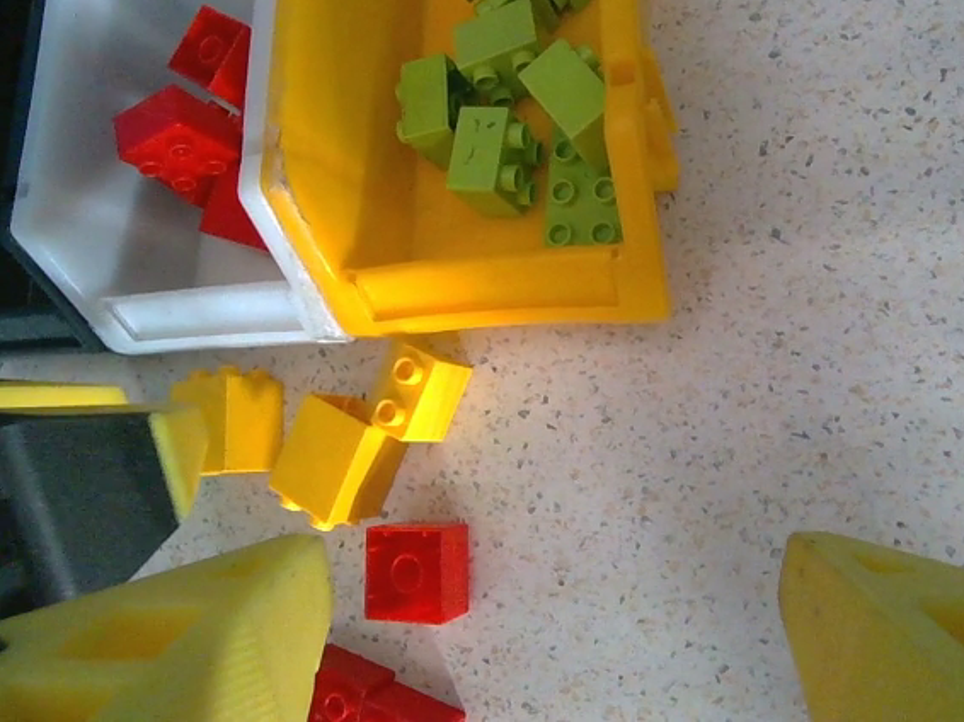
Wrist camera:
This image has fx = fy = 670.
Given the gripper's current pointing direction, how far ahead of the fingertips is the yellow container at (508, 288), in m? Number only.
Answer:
0.132
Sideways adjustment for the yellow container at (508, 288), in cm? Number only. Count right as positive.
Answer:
-1.4
